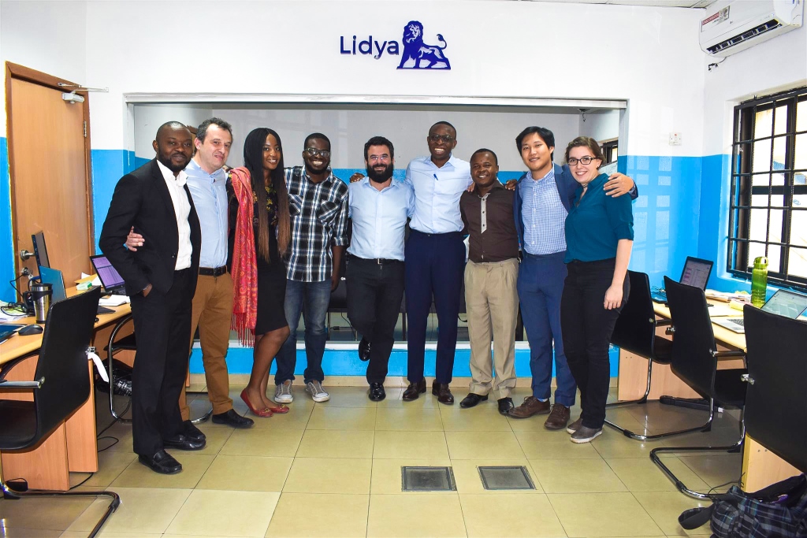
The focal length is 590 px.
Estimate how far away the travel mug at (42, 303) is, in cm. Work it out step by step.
Edges: (41, 282), (41, 323)
Physical span: about 20.9 cm
Span in pixels = 323 - 282 = 41 px
Depth = focal length * physical span / span in pixels = 590 * 20.9 / 41 = 300.8 cm
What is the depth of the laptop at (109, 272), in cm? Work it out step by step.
Edges: (100, 254), (119, 294)
Physical span: about 28.6 cm
Span in pixels = sqrt((119 - 100)^2 + (294 - 254)^2) = 44 px
Depth = focal length * physical span / span in pixels = 590 * 28.6 / 44 = 383.5 cm
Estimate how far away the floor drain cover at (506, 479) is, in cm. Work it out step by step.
Edges: (480, 478), (531, 477)
Physical span: about 25.0 cm
Span in pixels = sqrt((531 - 480)^2 + (478 - 477)^2) = 51 px
Depth = focal length * physical span / span in pixels = 590 * 25.0 / 51 = 289.2 cm
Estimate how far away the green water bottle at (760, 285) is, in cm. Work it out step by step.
Edges: (760, 256), (757, 307)
Physical span: about 31.4 cm
Span in pixels = sqrt((760 - 757)^2 + (307 - 256)^2) = 51 px
Depth = focal length * physical span / span in pixels = 590 * 31.4 / 51 = 363.3 cm
